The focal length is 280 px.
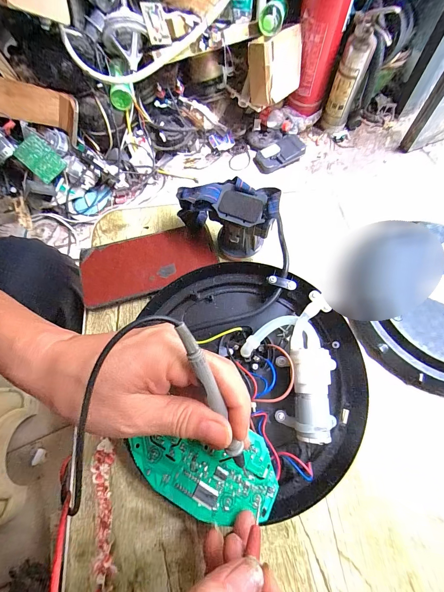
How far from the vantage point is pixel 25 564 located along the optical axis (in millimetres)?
611

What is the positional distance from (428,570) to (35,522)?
0.779 m

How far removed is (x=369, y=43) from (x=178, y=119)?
0.644 metres

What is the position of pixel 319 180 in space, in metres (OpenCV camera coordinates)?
(0.381, -0.451, 1.102)

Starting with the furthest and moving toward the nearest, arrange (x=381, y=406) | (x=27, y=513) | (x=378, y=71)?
(x=378, y=71) → (x=27, y=513) → (x=381, y=406)

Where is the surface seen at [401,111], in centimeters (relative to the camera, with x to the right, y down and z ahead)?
(69.6, -71.4, 109.1)

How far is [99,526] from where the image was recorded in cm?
24.9

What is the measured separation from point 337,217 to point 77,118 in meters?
1.029

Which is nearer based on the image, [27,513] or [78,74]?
[27,513]

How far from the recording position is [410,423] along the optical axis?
288 mm

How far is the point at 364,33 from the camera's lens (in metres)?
0.843

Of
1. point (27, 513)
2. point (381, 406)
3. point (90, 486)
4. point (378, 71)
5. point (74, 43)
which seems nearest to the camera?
point (90, 486)

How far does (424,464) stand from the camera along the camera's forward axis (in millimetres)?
275

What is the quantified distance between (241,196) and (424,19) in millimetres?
1163

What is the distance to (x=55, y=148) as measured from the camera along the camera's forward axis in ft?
3.016

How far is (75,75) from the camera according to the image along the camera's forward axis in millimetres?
851

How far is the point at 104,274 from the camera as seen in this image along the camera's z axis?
339mm

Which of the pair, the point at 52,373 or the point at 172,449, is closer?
the point at 52,373

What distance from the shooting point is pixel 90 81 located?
2.809ft

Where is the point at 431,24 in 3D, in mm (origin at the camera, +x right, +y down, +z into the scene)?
(671, -871, 903)

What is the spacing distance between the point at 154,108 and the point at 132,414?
112.0 centimetres

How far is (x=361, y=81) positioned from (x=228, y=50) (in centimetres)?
47.9

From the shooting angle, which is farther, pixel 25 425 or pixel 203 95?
pixel 203 95
